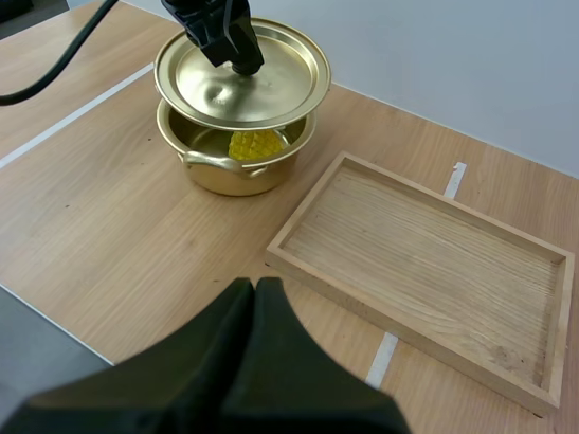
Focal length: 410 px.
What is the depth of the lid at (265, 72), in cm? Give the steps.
Physical size ≈ 16.9 cm
Edges: (160, 93), (327, 60)
Size in the image = √((327 - 160)² + (93 - 60)²) = 170 px
Distance = focal length × physical size / size in the image = 410 × 16.9 / 170 = 40.8 cm
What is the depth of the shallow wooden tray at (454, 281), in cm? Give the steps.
Physical size ≈ 25.8 cm
Edges: (307, 197), (565, 340)
Size in the image = √((565 - 307)² + (340 - 197)²) = 295 px
Distance = focal length × physical size / size in the image = 410 × 25.8 / 295 = 35.9 cm
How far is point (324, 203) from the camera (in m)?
0.435
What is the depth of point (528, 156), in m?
0.523
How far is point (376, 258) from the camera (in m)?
0.396
